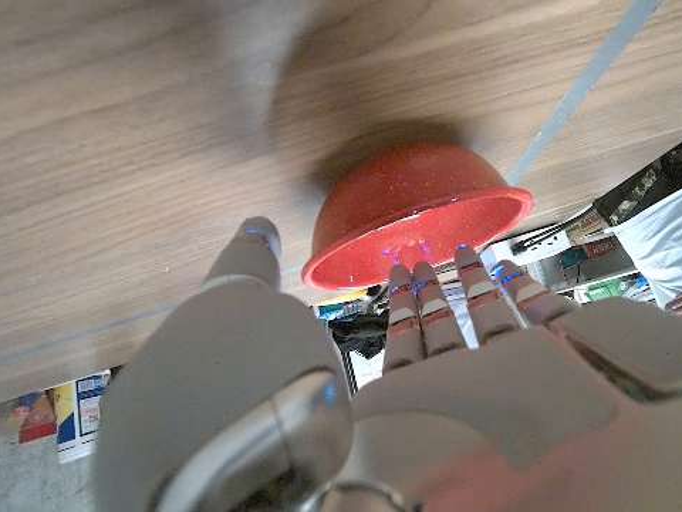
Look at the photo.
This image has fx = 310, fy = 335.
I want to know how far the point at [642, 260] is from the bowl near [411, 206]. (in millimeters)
around 1428 mm
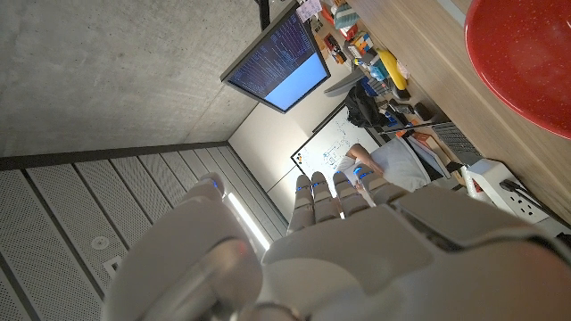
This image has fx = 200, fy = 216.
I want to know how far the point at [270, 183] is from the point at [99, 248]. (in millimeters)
around 1774 mm
